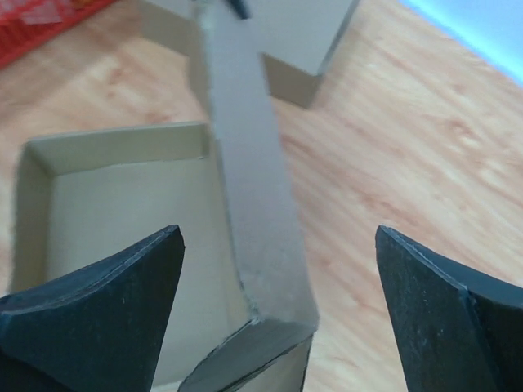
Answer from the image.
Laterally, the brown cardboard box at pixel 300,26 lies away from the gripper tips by 0.03 m to the right.
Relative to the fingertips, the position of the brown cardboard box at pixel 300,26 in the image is higher.
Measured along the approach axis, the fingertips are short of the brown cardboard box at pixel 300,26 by 0.38 m.
